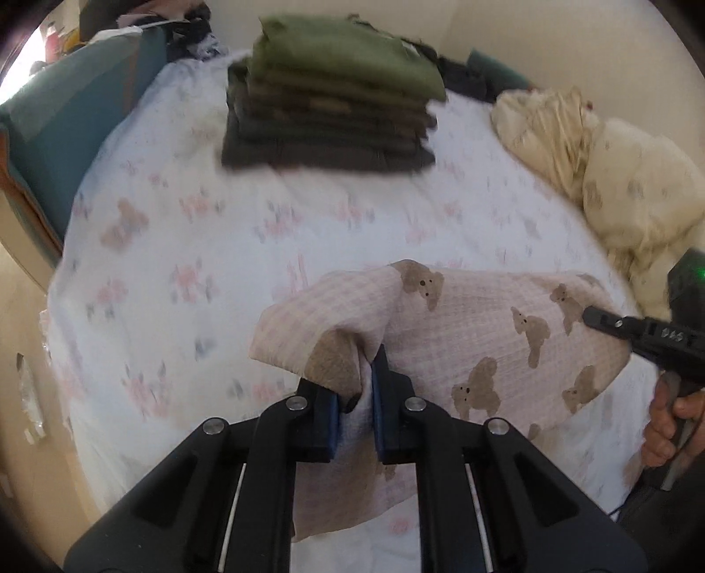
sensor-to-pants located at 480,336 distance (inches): 4.9
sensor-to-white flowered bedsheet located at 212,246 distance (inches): 9.6
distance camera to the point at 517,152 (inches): 22.0
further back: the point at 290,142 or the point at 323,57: point at 290,142
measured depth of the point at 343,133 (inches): 12.5
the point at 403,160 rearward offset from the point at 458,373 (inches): 10.0
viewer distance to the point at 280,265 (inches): 10.0
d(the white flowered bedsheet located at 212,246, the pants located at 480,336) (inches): 9.7
